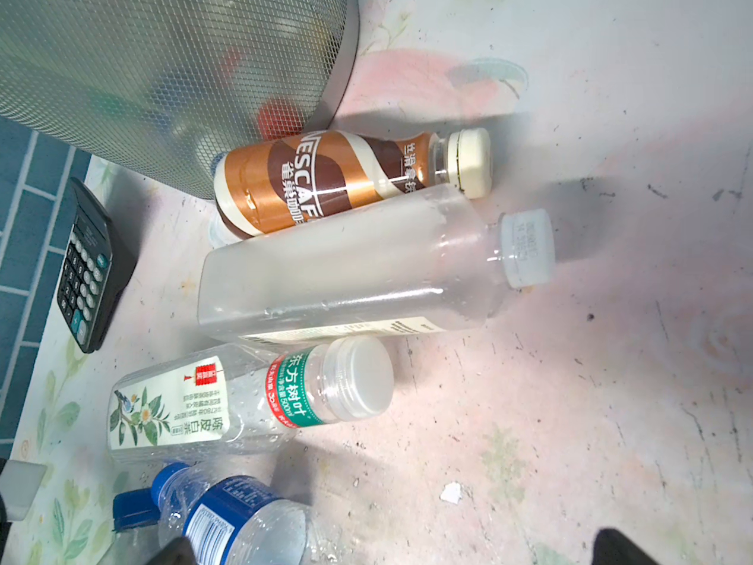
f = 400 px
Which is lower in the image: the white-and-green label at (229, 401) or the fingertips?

the fingertips

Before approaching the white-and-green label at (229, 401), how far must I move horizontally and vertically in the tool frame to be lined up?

left: 8.5 centimeters, down: 4.6 centimeters

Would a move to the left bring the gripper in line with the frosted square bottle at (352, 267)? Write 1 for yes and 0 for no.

1

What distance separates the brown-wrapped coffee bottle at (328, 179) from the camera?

21.9 centimeters

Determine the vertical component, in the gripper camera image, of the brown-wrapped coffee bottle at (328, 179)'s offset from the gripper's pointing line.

up: 5.5 centimeters

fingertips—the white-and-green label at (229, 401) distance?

15.2 centimeters

